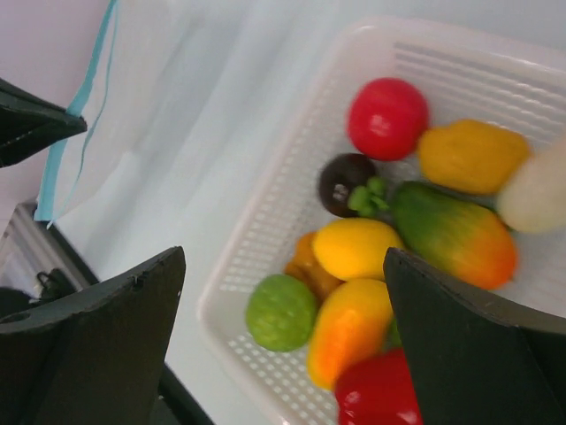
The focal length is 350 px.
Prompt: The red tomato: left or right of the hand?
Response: right

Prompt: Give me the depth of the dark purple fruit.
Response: approx. 0.334 m

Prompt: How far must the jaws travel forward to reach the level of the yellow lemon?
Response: approx. 0.090 m

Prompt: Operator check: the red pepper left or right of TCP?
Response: right

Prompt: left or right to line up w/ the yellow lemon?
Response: right

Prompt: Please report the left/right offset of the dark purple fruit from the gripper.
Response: right: 0.057 m

